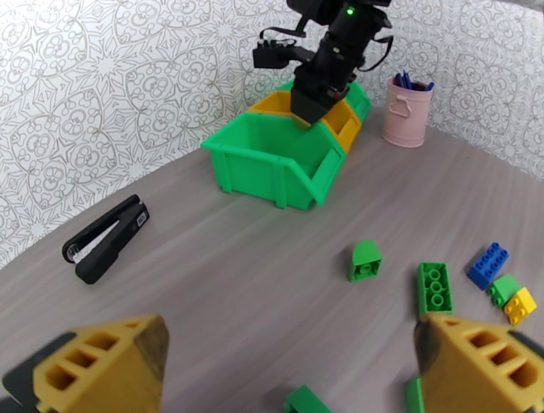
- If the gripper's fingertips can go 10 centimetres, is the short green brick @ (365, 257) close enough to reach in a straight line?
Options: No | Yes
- No
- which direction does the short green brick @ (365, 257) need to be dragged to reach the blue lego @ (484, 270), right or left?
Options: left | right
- right
